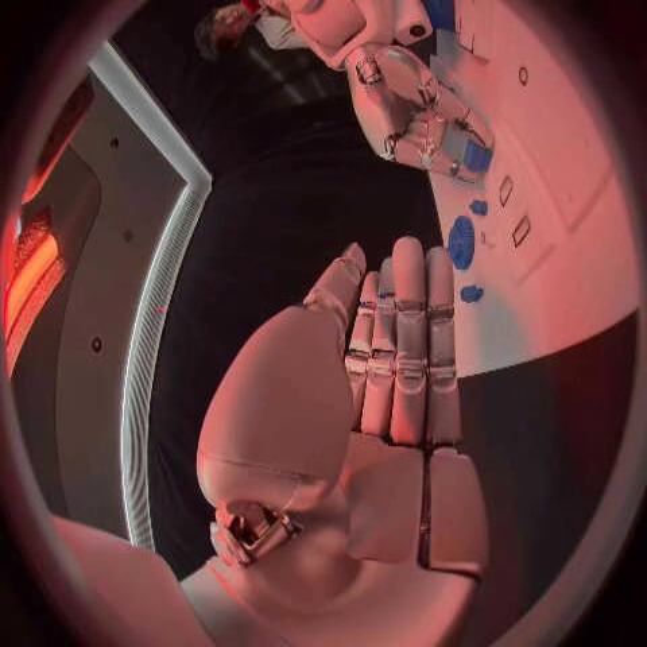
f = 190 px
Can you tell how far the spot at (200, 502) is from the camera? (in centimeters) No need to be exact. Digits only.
55
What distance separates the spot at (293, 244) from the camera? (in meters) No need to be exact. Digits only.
0.77
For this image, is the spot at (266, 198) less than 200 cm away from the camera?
yes
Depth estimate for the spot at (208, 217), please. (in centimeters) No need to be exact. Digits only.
109
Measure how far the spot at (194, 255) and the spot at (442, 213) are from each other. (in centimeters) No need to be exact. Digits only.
132
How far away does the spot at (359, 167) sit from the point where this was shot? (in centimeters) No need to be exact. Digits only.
82
